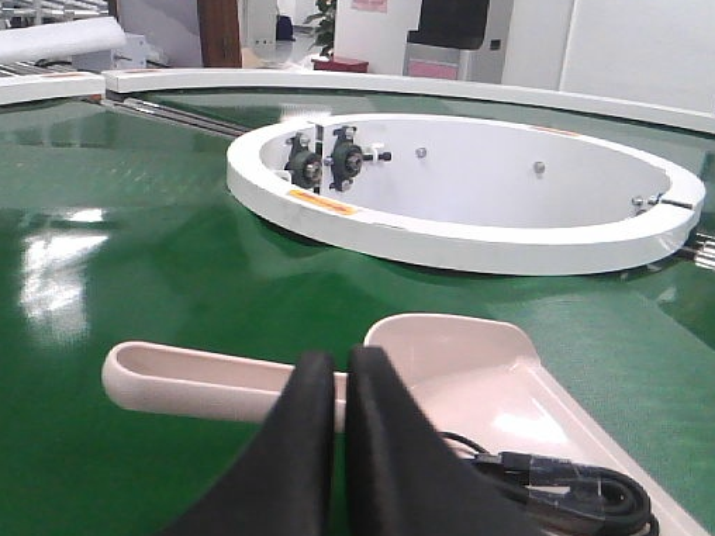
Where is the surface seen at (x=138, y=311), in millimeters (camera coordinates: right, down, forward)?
(-165, 33, 524)

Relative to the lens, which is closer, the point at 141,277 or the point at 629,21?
the point at 141,277

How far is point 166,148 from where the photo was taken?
3.220 feet

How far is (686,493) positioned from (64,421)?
13.57 inches

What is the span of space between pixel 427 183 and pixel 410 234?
1.865ft

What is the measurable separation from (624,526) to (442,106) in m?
1.323

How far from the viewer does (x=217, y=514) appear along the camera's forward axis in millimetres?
78

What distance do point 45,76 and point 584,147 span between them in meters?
0.956

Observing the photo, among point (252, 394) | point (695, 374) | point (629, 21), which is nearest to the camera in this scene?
point (252, 394)

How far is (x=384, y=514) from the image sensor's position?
0.078m

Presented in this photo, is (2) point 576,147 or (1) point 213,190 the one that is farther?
(2) point 576,147

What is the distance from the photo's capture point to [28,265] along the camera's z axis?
1.904ft

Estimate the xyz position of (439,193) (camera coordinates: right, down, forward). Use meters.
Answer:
(0.140, -0.128, 1.185)

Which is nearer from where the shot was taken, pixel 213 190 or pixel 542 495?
pixel 542 495

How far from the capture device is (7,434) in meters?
0.383

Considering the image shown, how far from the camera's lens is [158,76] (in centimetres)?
140.2

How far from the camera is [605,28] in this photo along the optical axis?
354.1cm

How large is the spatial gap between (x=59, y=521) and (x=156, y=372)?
93 mm

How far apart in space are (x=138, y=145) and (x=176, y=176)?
0.583ft

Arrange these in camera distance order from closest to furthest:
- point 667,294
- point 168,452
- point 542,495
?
point 542,495, point 168,452, point 667,294

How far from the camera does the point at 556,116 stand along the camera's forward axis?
1553mm

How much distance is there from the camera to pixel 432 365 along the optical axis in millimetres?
454

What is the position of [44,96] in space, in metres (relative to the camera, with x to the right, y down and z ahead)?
(-0.559, -0.307, 1.216)
